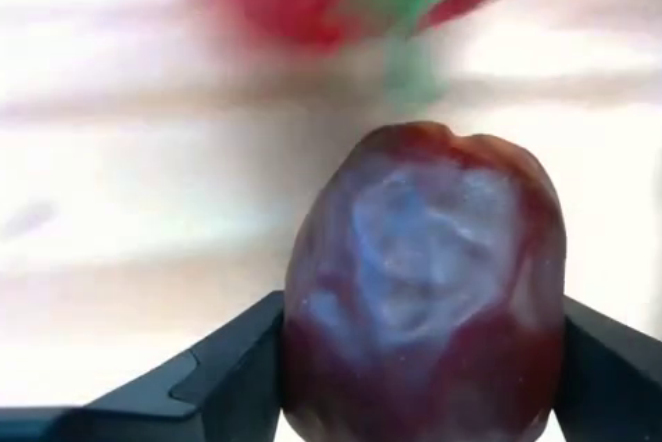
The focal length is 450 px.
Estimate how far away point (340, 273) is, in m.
0.08
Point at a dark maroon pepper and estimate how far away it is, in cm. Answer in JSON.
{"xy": [425, 318], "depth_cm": 7.3}
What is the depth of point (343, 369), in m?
0.08
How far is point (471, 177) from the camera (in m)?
0.08
